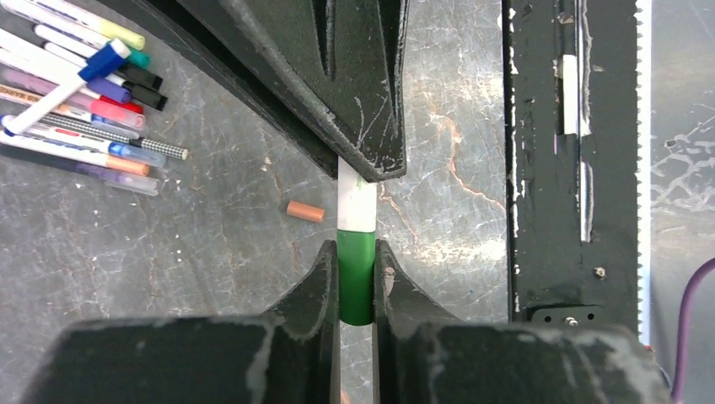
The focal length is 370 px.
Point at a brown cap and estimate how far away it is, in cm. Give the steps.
Location: (301, 210)
Opposite edges: (288, 207), (323, 217)
Apparent size = √((323 - 288)² + (217 - 207)²) = 36 px
True size ≈ 3.0 cm
Depth = focal length × true size / apparent size = 370 × 3.0 / 36 = 30.8 cm
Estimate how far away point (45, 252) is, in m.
0.309
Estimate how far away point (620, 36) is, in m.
0.318
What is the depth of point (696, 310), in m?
0.336
